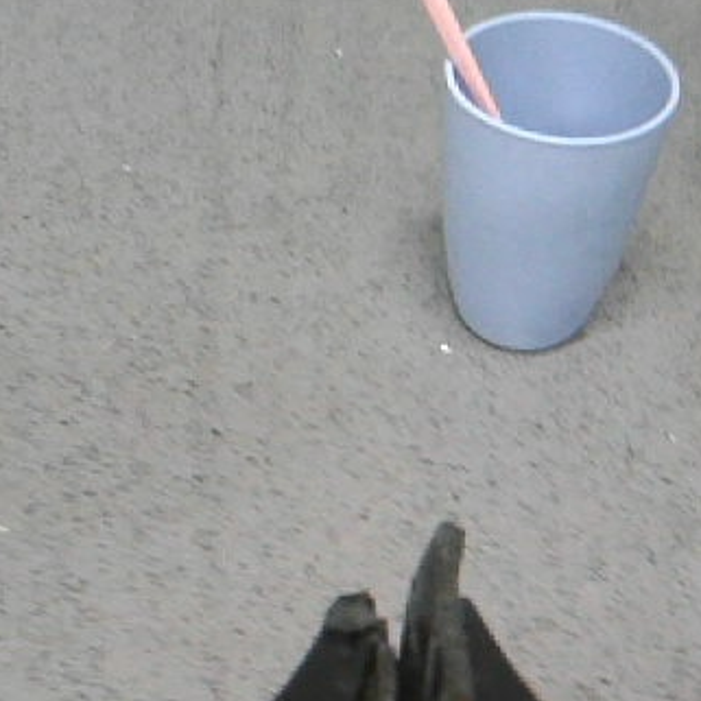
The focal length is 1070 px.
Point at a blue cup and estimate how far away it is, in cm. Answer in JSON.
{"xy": [547, 184], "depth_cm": 34.5}
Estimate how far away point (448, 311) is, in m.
0.43
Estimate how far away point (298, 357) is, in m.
0.41
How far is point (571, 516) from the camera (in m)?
0.37
